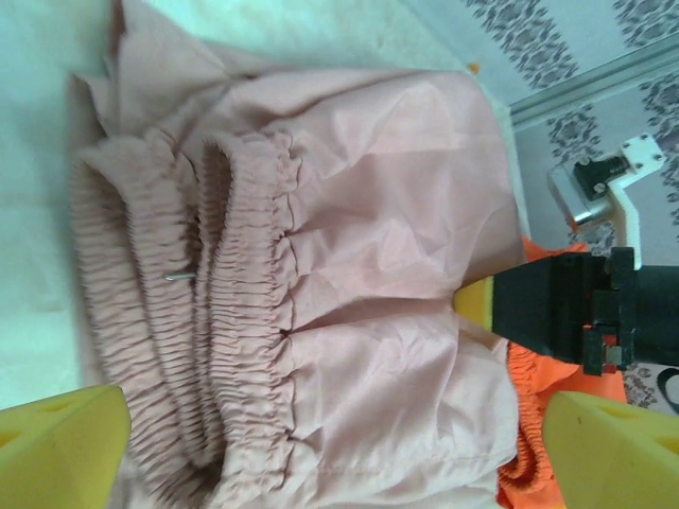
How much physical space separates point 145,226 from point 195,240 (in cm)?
2.2

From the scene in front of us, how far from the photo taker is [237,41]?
0.266m

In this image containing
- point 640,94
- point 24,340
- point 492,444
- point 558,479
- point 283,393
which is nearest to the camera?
point 558,479

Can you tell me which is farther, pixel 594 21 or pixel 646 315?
pixel 594 21

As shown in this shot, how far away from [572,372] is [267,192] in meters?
0.406

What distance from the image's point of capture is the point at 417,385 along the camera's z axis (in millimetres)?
232

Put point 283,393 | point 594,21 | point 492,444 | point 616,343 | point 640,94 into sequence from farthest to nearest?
point 640,94 > point 594,21 > point 492,444 > point 616,343 > point 283,393

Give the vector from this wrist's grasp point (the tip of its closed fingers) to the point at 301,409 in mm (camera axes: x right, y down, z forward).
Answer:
(-15, 36, 99)

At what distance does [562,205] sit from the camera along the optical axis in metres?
0.259

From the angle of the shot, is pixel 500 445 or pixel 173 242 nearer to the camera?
pixel 173 242

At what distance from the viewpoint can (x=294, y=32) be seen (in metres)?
0.311

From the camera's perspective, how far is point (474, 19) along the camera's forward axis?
1.771ft

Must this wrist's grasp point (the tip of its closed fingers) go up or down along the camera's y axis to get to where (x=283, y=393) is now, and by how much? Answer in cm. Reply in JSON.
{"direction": "down", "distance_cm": 2.7}

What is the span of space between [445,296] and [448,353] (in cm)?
4.3

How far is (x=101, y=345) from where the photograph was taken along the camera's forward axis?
0.165m

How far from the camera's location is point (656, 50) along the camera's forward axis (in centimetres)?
59.7

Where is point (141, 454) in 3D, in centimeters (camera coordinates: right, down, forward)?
(-7.7, 7.9, 16.6)

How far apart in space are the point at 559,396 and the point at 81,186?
0.578ft

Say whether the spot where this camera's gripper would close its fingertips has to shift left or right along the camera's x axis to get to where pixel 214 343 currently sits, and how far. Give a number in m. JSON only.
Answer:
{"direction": "left", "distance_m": 0.050}

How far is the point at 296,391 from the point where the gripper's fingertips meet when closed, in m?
0.105

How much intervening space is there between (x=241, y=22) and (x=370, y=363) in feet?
0.756

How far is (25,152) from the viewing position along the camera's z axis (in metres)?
0.168

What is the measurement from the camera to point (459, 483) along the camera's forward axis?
24.5 cm

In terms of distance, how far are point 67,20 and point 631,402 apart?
0.735 meters

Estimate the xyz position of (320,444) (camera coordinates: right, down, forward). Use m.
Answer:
(-0.006, 0.090, 0.199)

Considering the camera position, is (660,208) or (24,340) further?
(660,208)

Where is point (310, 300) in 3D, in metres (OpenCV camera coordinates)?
(-0.011, 0.021, 0.207)
